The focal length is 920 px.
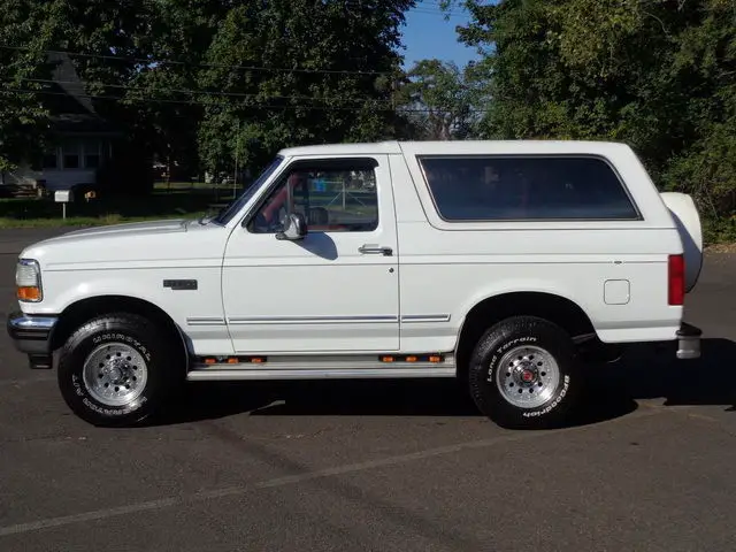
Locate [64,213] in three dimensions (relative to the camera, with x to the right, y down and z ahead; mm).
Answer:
(-10927, -2260, 33312)

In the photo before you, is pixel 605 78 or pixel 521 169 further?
pixel 605 78

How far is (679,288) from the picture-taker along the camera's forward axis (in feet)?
21.6

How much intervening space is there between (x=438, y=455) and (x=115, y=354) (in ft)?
8.01

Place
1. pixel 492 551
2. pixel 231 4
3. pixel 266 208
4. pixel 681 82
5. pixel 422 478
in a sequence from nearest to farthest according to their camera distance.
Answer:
pixel 492 551 < pixel 422 478 < pixel 266 208 < pixel 681 82 < pixel 231 4

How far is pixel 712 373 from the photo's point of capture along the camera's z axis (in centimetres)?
860

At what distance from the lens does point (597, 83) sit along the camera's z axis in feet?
74.9

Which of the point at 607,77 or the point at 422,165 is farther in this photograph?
the point at 607,77

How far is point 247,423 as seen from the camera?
693cm

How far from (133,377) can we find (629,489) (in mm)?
3514

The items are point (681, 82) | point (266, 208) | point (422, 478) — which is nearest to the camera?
point (422, 478)

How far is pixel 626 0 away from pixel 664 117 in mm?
5117

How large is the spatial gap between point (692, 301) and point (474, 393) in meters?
7.50

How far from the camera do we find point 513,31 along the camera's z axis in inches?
920

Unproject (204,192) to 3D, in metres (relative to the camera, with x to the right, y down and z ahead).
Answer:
(-9.89, -5.03, 55.75)

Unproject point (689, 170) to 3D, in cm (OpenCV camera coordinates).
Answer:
(728, -238, 2092)

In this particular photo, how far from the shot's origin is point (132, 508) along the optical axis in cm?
513

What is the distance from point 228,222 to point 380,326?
1.33m

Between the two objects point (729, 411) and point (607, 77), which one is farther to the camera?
point (607, 77)

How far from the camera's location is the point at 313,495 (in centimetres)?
534

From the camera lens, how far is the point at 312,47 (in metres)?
39.8

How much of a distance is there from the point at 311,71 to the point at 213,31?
656 cm

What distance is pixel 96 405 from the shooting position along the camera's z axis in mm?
6676
